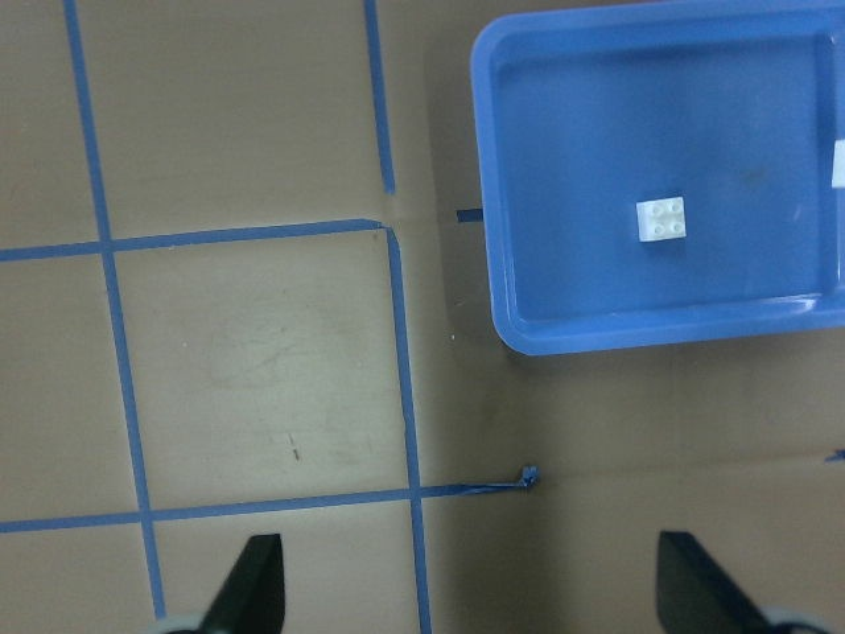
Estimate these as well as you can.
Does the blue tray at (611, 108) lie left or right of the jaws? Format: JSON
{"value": "right"}
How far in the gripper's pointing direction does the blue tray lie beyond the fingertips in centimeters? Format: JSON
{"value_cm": 37.8}
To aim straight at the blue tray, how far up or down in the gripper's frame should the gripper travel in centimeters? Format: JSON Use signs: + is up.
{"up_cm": 19.3}
